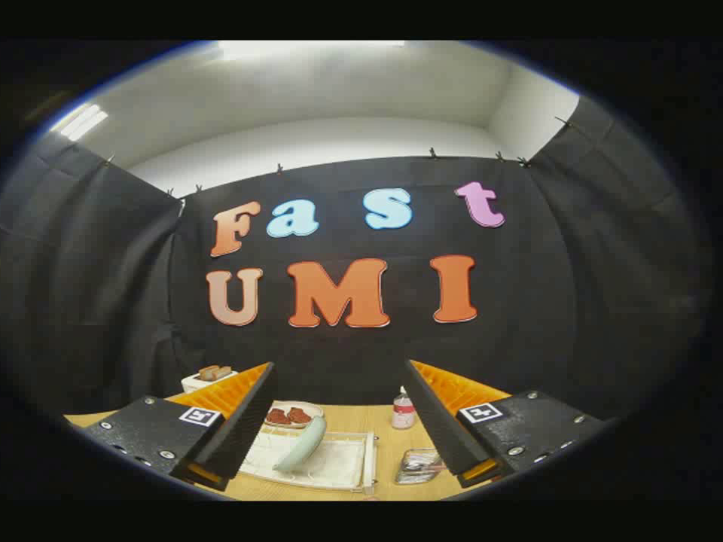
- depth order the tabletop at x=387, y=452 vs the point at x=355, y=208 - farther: The point at x=355, y=208
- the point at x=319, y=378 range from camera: 80.4 cm
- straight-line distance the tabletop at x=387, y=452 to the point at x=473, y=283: 67.9 cm
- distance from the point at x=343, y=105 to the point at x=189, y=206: 137.6 cm
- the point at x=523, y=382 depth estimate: 69.0 cm
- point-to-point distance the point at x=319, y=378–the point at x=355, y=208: 75.8 cm
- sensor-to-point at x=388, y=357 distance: 79.4 cm
